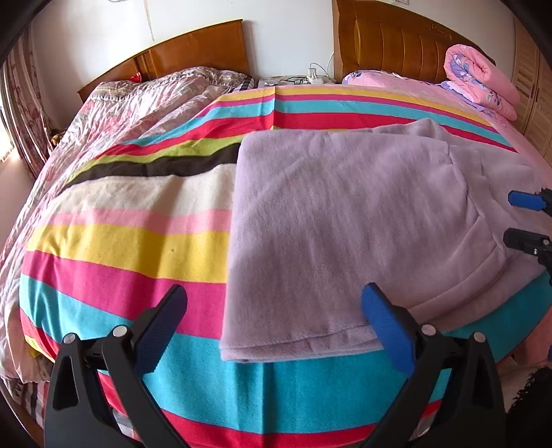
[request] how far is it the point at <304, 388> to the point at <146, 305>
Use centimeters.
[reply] Best guess: 13.2 centimeters.
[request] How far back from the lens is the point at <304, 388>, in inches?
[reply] Around 4.0 inches.
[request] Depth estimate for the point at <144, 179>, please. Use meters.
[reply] Somewhere near 0.228 meters.
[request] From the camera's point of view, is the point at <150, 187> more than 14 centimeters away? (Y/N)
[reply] Y.
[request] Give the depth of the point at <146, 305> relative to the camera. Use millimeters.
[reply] Roughly 140 millimeters from the viewpoint.
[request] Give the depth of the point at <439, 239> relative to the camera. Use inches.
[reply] Estimated at 5.2 inches.
